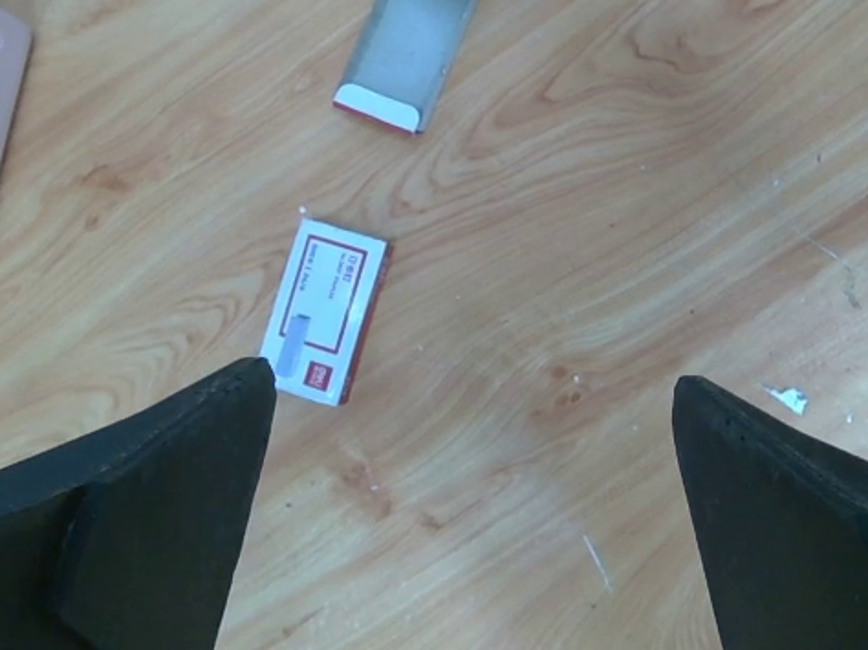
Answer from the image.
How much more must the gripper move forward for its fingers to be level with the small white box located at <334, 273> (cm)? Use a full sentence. In the gripper's forward direction, the gap from the tips to the small white box located at <334, 273> measures 10.6 centimeters.
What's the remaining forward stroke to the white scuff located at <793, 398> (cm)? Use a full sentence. Counting only the direction the gripper points, the white scuff located at <793, 398> is ahead of the jaw tips by 5.9 centimeters.
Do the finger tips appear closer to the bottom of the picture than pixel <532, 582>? No.
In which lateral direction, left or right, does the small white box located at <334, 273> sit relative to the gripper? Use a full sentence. To bring the tool in line with the small white box located at <334, 273>, nudge it left.
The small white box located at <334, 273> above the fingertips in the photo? Yes.
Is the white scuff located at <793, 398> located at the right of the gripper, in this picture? Yes.
